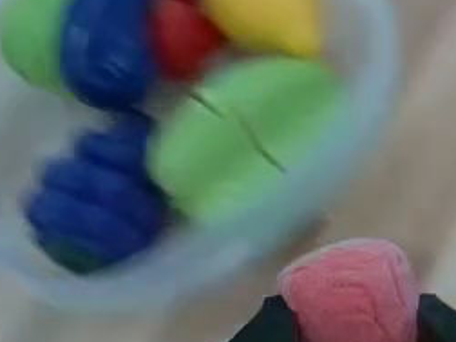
[INFO] nearer of the red strawberry @ column 189, row 40 and the pink toy ball @ column 350, row 288: the pink toy ball
